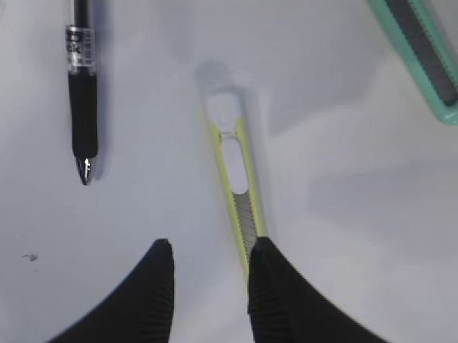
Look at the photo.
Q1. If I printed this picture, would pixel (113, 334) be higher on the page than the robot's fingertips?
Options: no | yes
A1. no

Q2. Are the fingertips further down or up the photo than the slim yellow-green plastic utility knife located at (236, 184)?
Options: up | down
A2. down

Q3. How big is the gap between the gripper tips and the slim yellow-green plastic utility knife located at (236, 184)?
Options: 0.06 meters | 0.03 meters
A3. 0.06 meters

